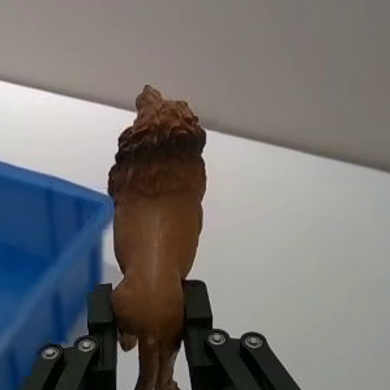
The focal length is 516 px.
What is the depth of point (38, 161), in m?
0.51
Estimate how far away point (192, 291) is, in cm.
15.4
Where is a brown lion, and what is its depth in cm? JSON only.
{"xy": [161, 207], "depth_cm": 16.2}
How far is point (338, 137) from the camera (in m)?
0.52
